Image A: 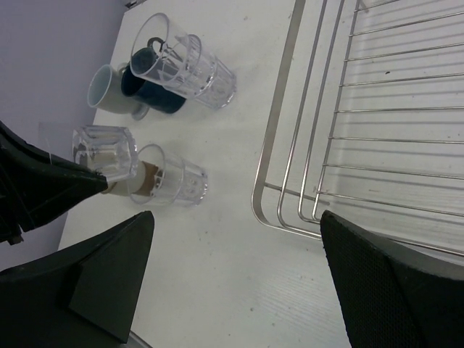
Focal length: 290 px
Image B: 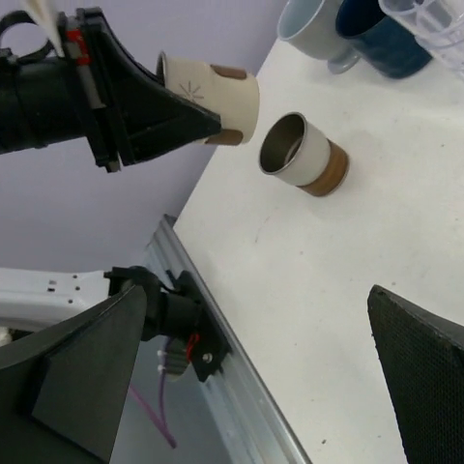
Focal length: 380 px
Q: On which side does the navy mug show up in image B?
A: right
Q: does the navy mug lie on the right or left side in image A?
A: left
